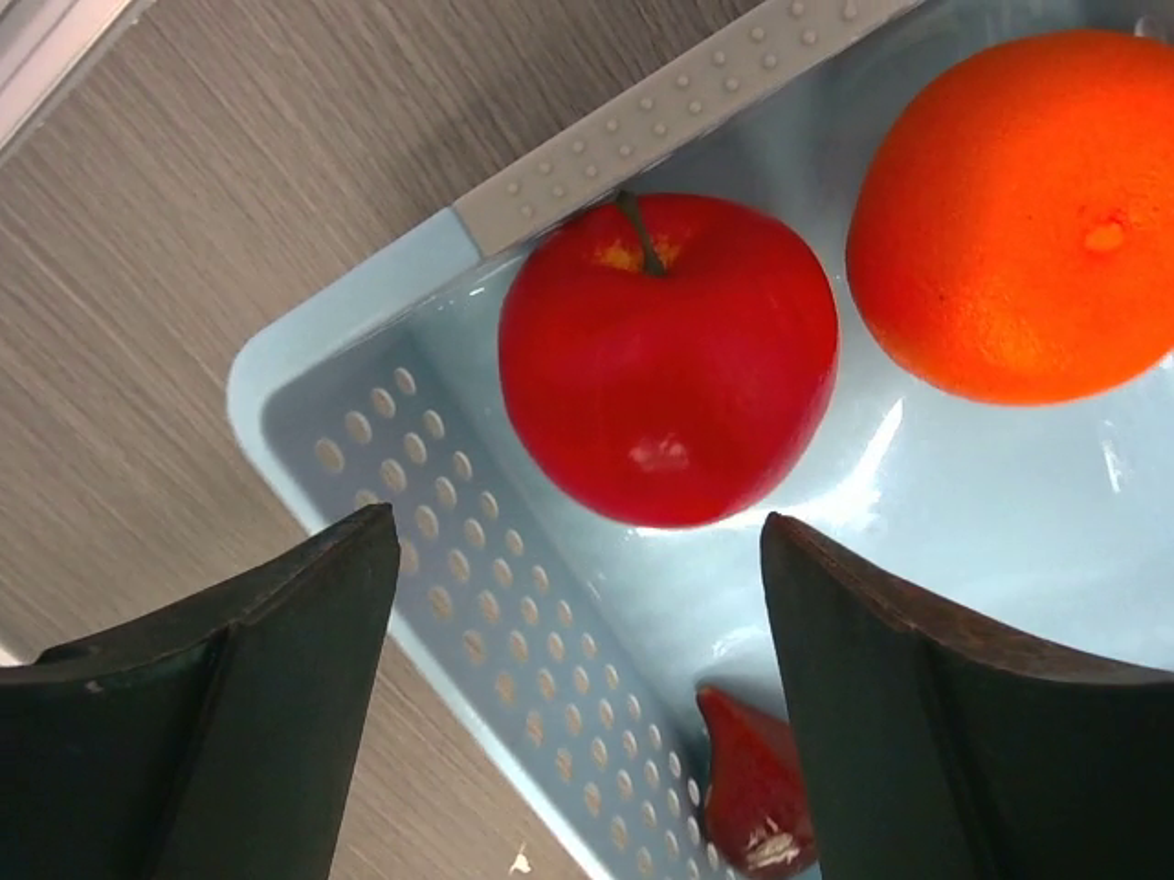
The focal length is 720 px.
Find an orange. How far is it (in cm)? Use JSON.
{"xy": [1013, 230], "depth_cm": 13.8}
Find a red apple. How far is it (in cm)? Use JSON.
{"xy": [670, 334], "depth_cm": 15.2}
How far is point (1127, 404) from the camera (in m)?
0.21
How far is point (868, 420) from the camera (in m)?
0.21
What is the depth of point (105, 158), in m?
0.21
